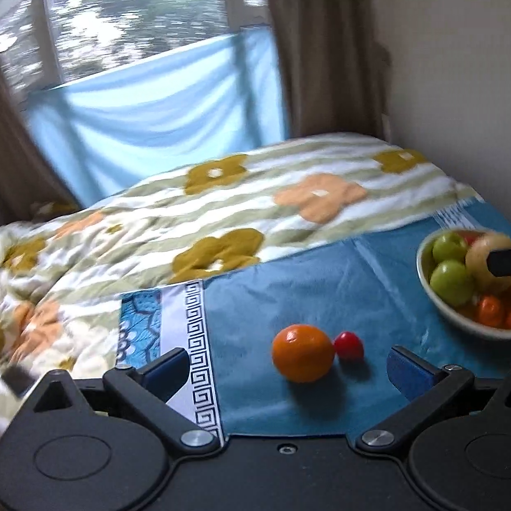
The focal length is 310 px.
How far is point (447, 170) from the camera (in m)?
1.153
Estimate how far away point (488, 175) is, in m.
0.930
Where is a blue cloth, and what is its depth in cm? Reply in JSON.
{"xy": [318, 283], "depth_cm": 40.6}
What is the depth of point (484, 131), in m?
0.857
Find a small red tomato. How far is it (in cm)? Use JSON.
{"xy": [349, 346], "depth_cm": 30.4}
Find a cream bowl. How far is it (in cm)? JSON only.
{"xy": [449, 316], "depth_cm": 30.0}
